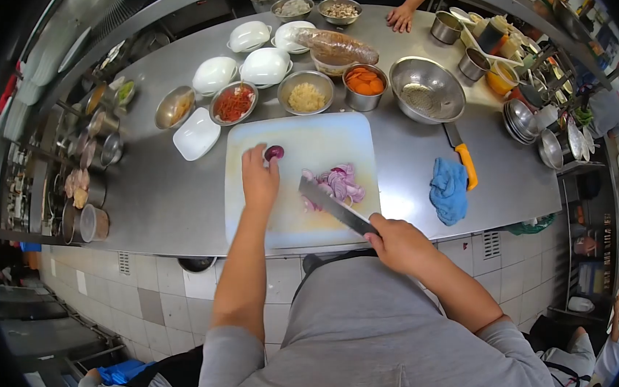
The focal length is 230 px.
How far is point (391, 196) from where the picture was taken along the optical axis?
1.983 feet

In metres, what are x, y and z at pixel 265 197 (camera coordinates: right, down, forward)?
(-0.087, 0.008, 0.441)

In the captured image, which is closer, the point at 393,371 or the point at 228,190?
the point at 393,371

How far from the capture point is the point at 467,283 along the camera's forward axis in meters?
0.284

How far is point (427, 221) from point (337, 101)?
434mm

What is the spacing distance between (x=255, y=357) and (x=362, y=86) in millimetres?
644

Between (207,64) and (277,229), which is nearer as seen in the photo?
(277,229)

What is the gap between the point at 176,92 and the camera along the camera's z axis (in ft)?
1.970

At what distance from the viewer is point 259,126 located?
58.6cm

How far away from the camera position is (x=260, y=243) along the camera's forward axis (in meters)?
0.413

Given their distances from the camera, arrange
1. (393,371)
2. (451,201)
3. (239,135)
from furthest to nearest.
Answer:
(239,135), (451,201), (393,371)

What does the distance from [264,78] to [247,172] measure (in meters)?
0.358

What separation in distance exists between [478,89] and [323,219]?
81.7 centimetres

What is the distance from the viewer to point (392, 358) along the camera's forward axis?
189mm

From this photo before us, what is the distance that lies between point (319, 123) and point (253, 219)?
0.311 metres

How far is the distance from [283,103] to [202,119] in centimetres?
26.5

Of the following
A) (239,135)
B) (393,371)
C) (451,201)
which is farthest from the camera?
(239,135)

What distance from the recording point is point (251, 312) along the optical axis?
33.5 centimetres

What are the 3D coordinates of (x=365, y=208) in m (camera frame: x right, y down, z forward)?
(0.131, 0.037, 0.520)

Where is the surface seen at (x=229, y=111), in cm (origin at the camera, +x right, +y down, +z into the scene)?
(-24.5, -24.8, 62.0)

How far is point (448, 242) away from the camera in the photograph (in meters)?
1.316

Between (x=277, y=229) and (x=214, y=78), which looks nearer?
(x=277, y=229)

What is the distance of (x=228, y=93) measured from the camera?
0.627 m
